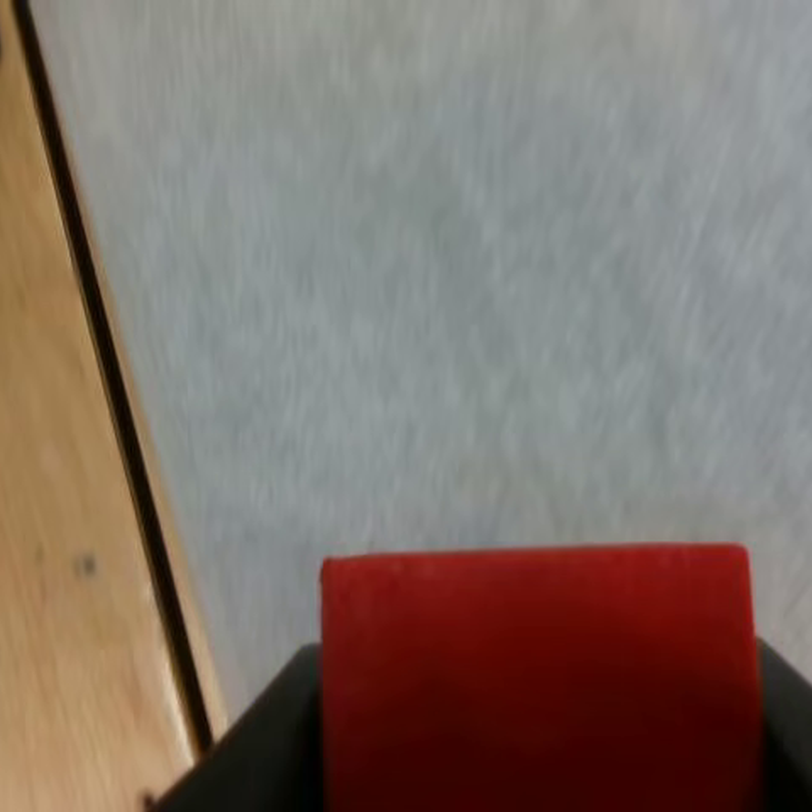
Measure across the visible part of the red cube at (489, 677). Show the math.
True size ≈ 3.8 cm
Endpoints: (320, 677), (758, 677)
Size in pixels = 758 - 320 = 438 px
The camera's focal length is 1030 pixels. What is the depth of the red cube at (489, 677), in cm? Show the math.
Depth = focal length * true size / size in pixels = 1030 * 3.8 / 438 = 8.9 cm
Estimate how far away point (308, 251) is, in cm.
33.3
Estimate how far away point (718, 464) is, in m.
0.326
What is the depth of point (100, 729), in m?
0.291
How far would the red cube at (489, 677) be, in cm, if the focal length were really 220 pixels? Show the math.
Depth = focal length * true size / size in pixels = 220 * 3.8 / 438 = 1.9 cm
